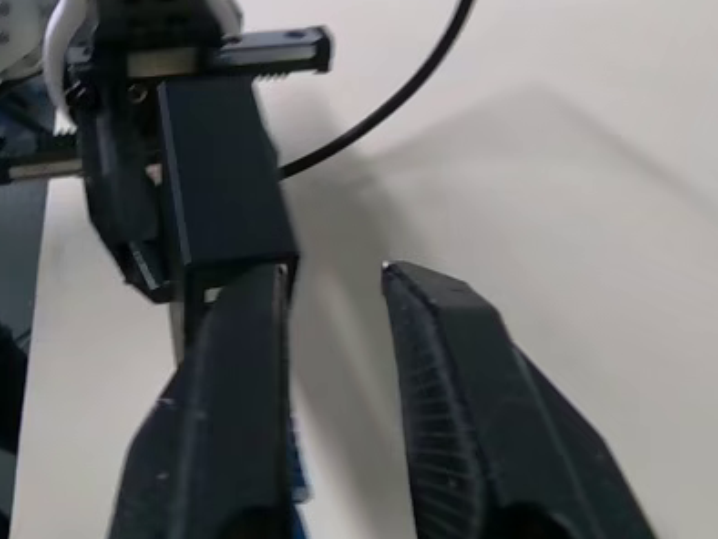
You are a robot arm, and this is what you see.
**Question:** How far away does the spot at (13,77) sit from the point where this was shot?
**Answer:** 27.3 cm

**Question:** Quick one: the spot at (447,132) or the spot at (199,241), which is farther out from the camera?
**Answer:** The spot at (447,132)

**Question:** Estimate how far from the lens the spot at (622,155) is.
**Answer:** 27.2 cm

